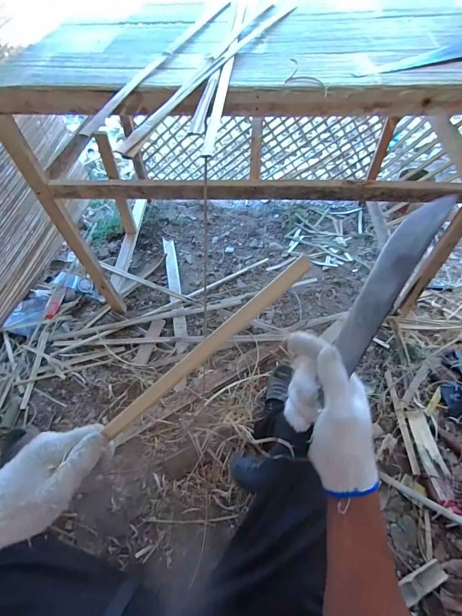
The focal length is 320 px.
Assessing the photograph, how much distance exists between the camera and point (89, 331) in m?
1.229

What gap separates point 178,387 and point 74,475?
2.437 feet

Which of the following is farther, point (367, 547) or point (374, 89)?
point (374, 89)

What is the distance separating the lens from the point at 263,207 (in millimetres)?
1680

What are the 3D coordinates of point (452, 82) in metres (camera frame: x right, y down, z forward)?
(0.421, -0.430, 0.605)

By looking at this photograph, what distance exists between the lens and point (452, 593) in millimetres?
755

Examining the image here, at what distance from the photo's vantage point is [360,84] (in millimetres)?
632

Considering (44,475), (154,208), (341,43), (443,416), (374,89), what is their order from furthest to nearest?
(154,208) > (443,416) > (341,43) > (374,89) > (44,475)

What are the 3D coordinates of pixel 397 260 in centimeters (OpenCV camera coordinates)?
(16.7, -4.7, 31.8)

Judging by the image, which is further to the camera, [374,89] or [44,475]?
[374,89]

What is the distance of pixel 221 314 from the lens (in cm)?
123.8

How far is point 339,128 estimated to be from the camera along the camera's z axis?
142.5cm

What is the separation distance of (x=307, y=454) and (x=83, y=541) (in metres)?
0.818

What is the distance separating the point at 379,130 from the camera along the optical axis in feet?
4.600

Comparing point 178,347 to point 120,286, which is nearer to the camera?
point 178,347

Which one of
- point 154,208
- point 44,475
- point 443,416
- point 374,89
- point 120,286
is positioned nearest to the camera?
point 44,475

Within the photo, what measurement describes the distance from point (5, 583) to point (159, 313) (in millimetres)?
878

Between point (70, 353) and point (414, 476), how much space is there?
1173 mm

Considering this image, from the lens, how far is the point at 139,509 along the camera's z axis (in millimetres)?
866

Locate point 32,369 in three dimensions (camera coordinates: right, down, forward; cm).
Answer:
(-69.8, 21.8, 111.9)

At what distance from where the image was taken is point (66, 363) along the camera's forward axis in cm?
112.5

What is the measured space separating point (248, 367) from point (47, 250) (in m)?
0.951

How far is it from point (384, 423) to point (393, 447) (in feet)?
0.258
